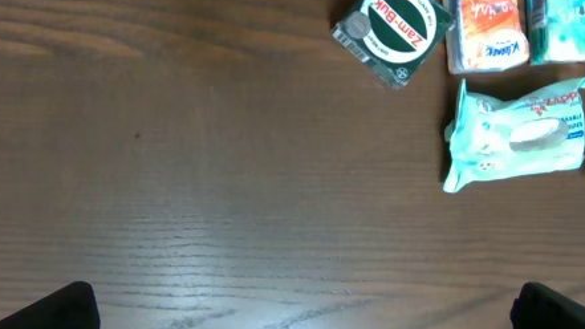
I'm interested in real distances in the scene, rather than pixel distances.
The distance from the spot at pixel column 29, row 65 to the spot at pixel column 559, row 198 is 0.41 metres.
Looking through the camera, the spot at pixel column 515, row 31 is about 0.30 metres away.
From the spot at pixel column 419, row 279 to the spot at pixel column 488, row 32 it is 0.19 metres.
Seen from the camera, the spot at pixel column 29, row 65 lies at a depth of 0.29 metres.
